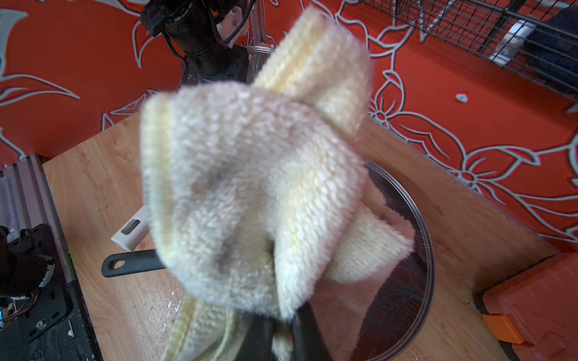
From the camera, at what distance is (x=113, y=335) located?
1.112 feet

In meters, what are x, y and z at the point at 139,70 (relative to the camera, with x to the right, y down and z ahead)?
(-0.401, -0.274, 0.567)

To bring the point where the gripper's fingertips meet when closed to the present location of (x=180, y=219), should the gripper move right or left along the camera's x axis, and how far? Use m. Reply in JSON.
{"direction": "left", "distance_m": 0.030}

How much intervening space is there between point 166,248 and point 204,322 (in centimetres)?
3.5

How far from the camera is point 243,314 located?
0.073 meters

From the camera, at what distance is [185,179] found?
0.055 m

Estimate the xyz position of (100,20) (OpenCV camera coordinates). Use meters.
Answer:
(-0.409, -0.325, 0.454)

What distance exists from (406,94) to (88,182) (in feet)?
2.500

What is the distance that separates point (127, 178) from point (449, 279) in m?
0.698

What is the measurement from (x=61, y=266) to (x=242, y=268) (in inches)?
21.33

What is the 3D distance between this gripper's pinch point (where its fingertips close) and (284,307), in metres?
0.025

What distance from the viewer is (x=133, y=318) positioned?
35.0 centimetres

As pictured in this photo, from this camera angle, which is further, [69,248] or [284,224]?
[69,248]

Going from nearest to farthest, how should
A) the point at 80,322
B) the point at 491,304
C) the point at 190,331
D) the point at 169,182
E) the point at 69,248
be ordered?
the point at 169,182 → the point at 190,331 → the point at 491,304 → the point at 80,322 → the point at 69,248

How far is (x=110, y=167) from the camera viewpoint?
0.490 metres

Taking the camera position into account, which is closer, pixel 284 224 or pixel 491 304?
pixel 284 224

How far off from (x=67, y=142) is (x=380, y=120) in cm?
85.1

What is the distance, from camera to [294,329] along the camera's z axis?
0.064 m

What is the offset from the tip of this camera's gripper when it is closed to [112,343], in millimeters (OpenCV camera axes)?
(-282, 208, 239)

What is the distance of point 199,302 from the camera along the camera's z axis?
0.250ft

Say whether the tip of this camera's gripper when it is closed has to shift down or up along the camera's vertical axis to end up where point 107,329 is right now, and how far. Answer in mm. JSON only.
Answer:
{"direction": "down", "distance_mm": 193}

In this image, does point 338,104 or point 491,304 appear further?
point 491,304

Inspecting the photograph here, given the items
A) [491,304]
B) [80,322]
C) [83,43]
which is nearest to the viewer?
[491,304]

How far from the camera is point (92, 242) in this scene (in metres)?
0.409

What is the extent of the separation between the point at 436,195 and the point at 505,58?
0.959ft

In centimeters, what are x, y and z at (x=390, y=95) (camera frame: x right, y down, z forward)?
(26.3, -18.2, 49.4)

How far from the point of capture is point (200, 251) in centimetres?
6.3
